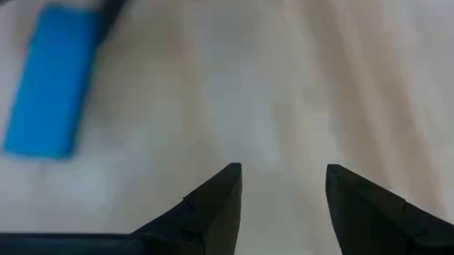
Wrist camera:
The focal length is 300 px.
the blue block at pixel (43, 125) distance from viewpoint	13 centimetres
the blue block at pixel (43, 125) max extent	7 centimetres
